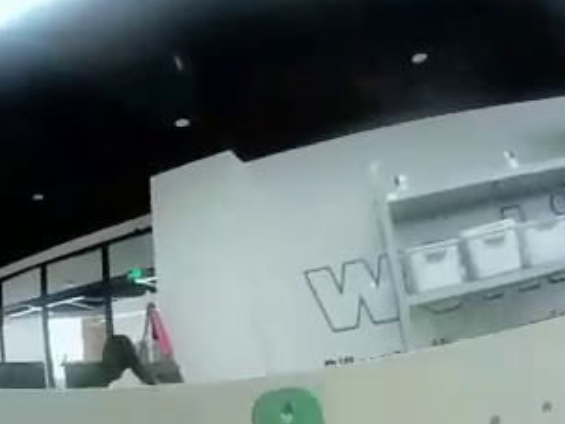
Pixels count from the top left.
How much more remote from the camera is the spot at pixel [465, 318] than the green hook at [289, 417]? 2.15 m
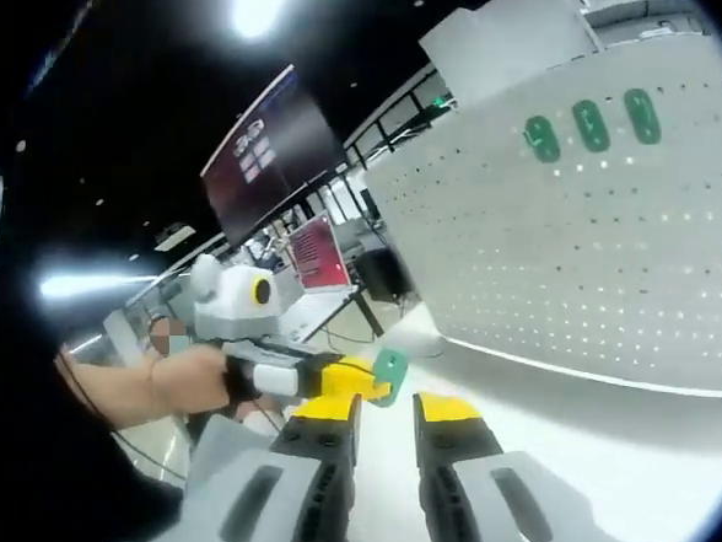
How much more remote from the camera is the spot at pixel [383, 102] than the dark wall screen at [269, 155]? 3.11 m
